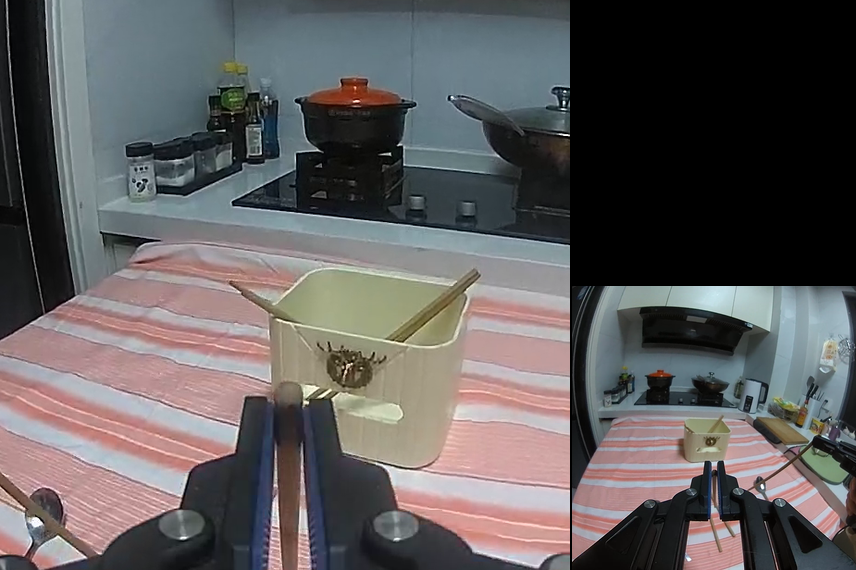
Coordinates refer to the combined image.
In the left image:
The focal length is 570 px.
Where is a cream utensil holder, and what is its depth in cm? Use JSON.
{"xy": [369, 390], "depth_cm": 45.3}
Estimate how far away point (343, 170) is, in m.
1.119
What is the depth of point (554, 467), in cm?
44.3
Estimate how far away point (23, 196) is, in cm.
105.9
